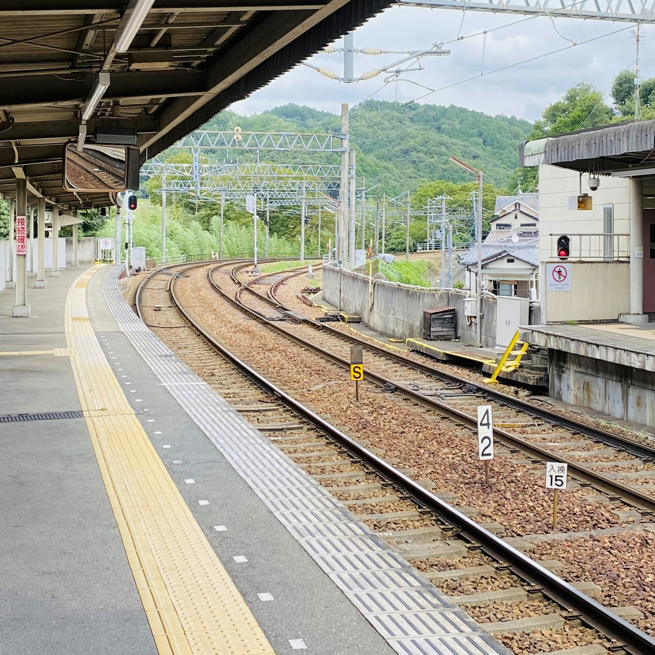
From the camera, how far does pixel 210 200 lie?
7772cm

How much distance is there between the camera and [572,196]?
21.0 metres

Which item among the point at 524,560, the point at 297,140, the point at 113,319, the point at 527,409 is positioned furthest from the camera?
the point at 297,140

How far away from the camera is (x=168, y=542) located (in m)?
6.82

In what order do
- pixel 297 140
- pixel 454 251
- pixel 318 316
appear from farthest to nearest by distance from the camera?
pixel 454 251 → pixel 297 140 → pixel 318 316

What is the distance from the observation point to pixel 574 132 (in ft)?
52.6

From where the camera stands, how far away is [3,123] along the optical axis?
15.2 meters

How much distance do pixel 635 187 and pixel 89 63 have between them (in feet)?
33.5

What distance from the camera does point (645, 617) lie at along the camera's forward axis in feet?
20.6

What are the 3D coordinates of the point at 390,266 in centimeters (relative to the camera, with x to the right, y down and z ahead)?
(308, -301, 4730)

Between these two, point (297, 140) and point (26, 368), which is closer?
point (26, 368)

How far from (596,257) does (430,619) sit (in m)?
16.1

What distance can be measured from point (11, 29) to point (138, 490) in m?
4.53

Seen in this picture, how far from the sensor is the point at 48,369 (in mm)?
15073

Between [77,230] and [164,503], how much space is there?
5525cm

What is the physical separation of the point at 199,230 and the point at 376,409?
58970 mm

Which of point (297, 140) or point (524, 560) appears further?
point (297, 140)

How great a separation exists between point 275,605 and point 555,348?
1050 centimetres

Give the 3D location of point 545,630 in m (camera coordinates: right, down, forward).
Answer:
(1.30, 1.79, 5.97)

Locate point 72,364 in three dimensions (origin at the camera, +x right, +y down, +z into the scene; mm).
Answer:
(-4062, 573, 15640)

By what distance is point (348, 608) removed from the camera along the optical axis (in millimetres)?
5706

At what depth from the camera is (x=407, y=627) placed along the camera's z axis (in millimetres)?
5500

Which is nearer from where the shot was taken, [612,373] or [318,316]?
[612,373]
